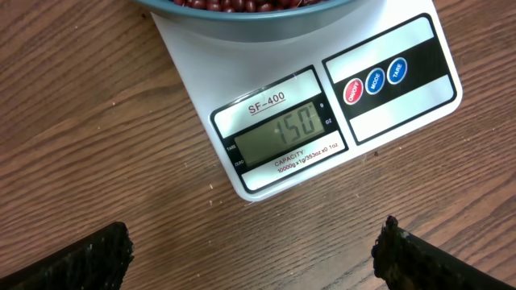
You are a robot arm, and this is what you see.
> how to center the jaws on the scale at 305,99? left or right, up or down, how much
0.028m right; 0.028m up
> Camera-to-scale at 305,99 range?
approximately 0.156m
